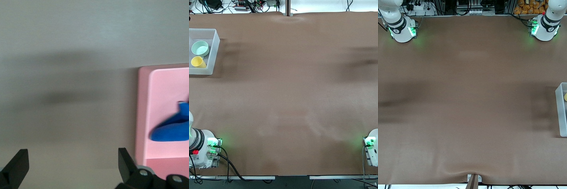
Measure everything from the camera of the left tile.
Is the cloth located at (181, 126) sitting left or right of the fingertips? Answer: Right
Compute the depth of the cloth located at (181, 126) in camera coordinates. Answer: 386 millimeters
